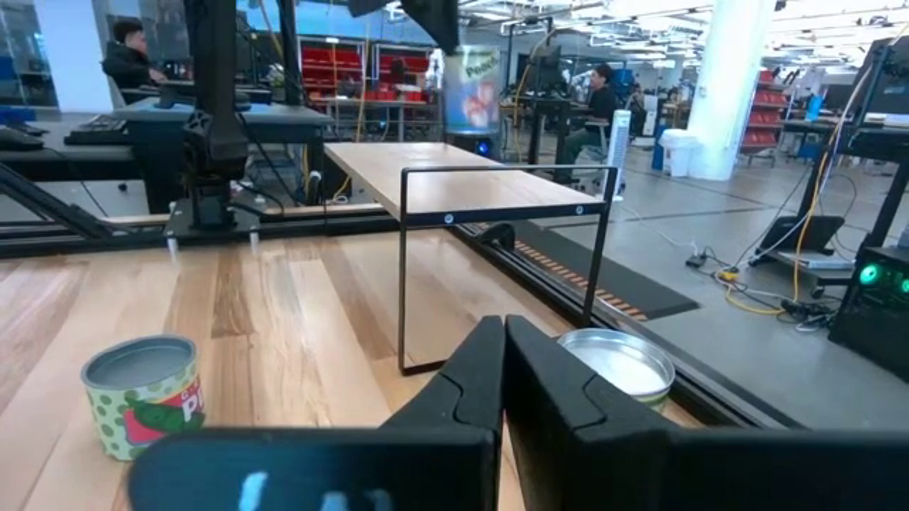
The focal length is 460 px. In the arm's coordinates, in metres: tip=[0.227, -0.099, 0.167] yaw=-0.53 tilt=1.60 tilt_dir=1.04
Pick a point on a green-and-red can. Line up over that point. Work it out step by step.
Green-and-red can: pixel (139, 393)
Spot straight below the gripper: below the image
Offset right in the image: about -0.196 m
Offset up in the image: about 0.139 m
Image right, in the arm's axes = (cos(yaw), sin(yaw)) = (cos(-0.53), sin(-0.53)) = (0.863, -0.506)
Image up, in the arm's axes = (-sin(yaw), cos(yaw)) = (0.506, 0.863)
Move = offset right * image right + offset up * image up = -0.196 * (0.863, -0.506) + 0.139 * (0.506, 0.863) = (-0.099, 0.219) m
Goal = tip + move = (0.227, -0.099) + (-0.099, 0.219) = (0.128, 0.120) m
Distance to move = sqrt((-0.099)^2 + 0.219^2) = 0.240 m
Lined up already (within 0.02 m)? 0.240 >= 0.02, so no
